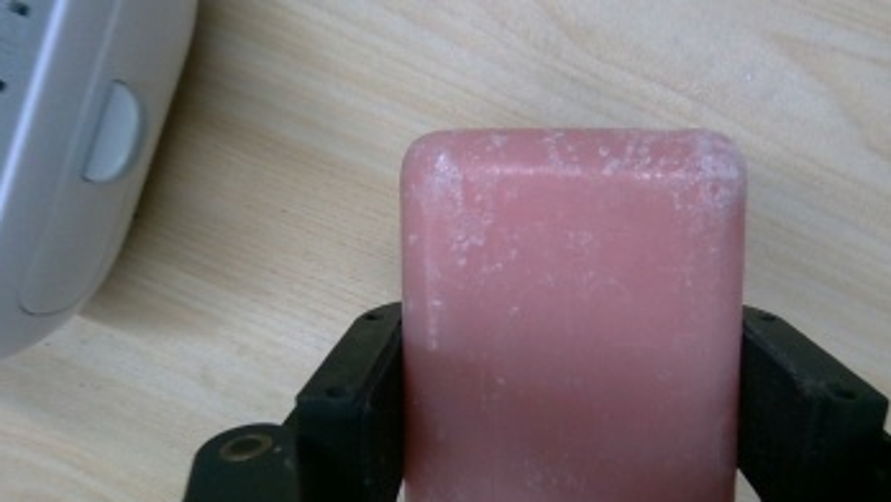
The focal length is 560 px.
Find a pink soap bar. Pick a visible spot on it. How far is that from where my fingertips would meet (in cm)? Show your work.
Where the fingertips would meet: at (560, 339), depth: about 11.2 cm
Pink soap bar: at (574, 224), depth: about 7.9 cm
Ahead = object depth - fingertip depth = 7.9 - 11.2 = -3.3 cm
Right of the fingertips: about -0.1 cm
Down from the fingertips: about -1.8 cm
Total distance = sqrt(ahead^2 + right^2 + down^2) = sqrt((-3.3)^2 + (-0.1)^2 + (-1.8)^2) = 3.8 cm
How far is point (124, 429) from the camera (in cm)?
15.7
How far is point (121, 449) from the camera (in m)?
0.158
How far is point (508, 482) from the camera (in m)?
0.083
